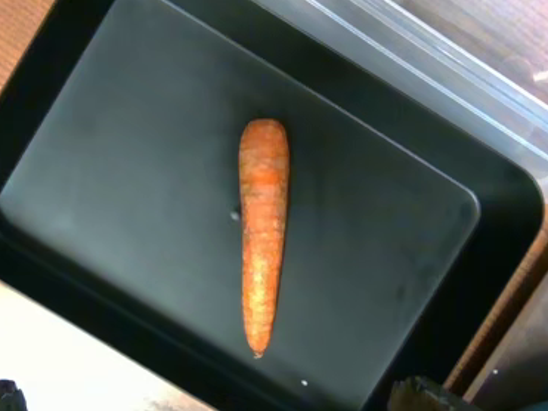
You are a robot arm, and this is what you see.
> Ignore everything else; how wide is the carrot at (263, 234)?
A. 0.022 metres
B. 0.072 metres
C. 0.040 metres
A
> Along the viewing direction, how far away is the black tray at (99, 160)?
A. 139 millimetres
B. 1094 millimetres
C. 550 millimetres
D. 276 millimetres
D
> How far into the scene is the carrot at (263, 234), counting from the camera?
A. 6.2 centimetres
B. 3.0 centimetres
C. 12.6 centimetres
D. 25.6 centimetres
D
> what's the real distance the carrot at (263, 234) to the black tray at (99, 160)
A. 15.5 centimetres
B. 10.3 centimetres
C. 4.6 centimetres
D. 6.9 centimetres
B
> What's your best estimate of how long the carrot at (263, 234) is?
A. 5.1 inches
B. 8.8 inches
A
